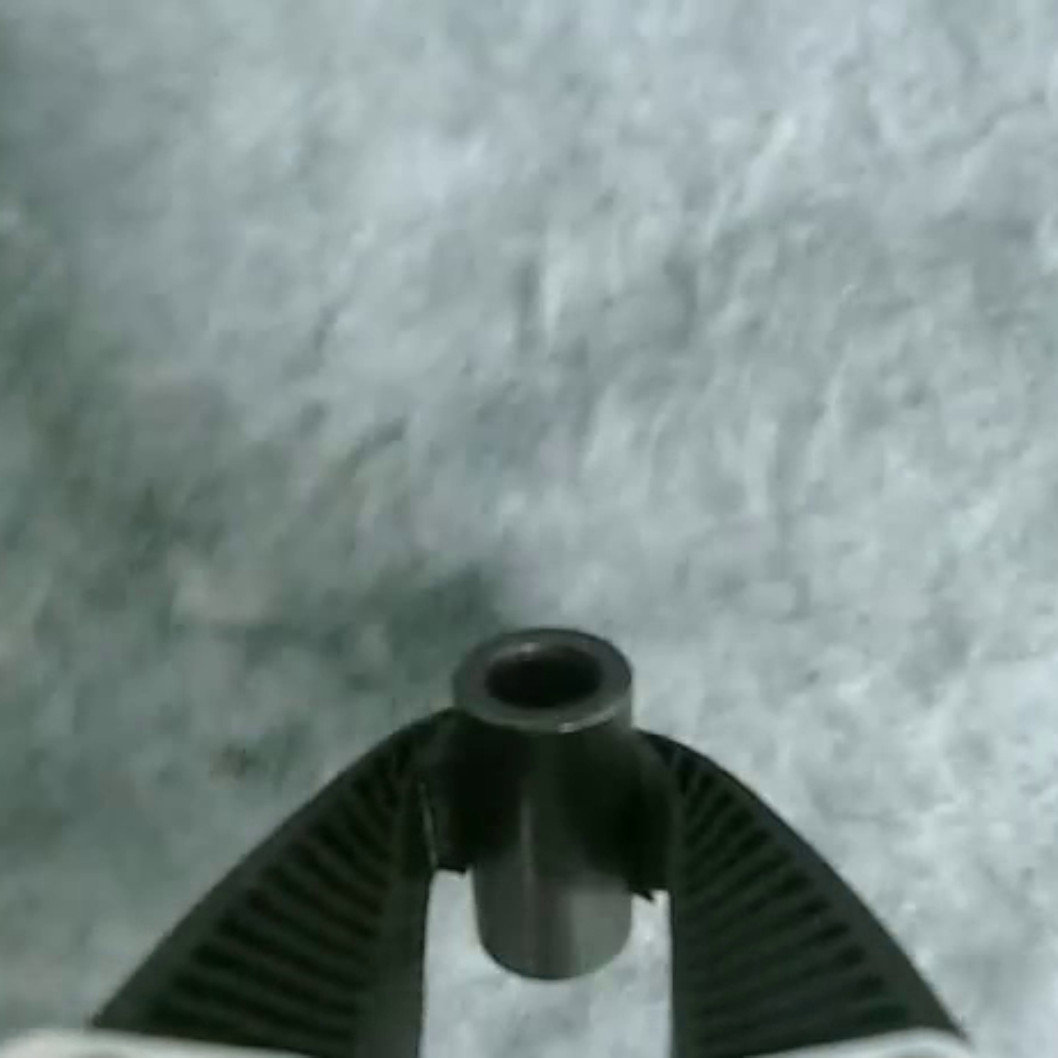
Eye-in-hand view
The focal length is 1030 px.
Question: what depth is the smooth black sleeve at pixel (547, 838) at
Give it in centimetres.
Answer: Close to 10.9 centimetres.

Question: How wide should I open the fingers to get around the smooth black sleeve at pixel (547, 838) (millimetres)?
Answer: Looks like 23 millimetres.

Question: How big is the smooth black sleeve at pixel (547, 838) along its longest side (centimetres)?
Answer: close to 4.0 centimetres

